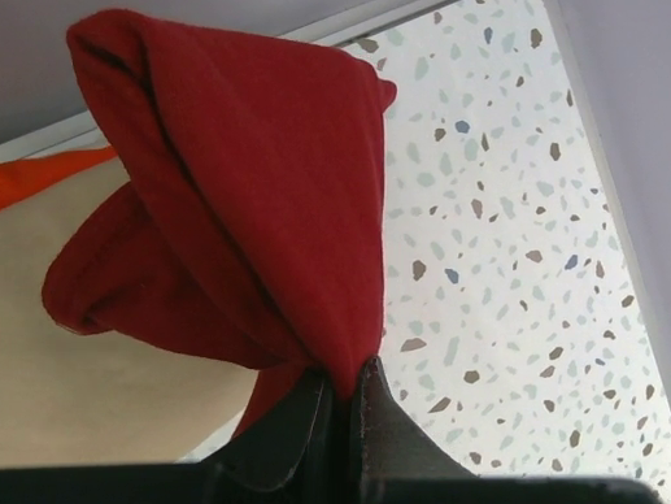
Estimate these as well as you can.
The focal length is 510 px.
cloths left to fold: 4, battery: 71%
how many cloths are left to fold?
4 cloths

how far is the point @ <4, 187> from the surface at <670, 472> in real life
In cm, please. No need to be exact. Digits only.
78

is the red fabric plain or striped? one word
plain

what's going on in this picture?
a dark gripper is holding a bunched-up red cloth above a pale surface with scattered flecks.

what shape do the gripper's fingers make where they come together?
tapered, narrowing toward the tips

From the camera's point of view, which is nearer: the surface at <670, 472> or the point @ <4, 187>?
point @ <4, 187>

